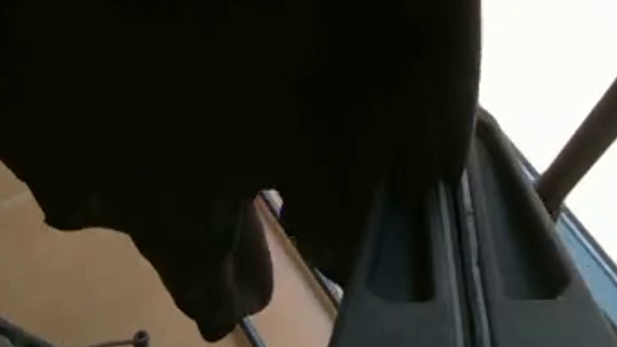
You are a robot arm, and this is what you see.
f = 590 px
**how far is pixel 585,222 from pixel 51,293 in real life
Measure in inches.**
41.2 inches

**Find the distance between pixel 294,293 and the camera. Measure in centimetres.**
111.6 centimetres

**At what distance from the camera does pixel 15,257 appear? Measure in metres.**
1.132 metres

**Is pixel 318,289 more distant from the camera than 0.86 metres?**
yep

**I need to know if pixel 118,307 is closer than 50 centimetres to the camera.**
nope

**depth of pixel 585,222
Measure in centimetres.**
120.5 centimetres

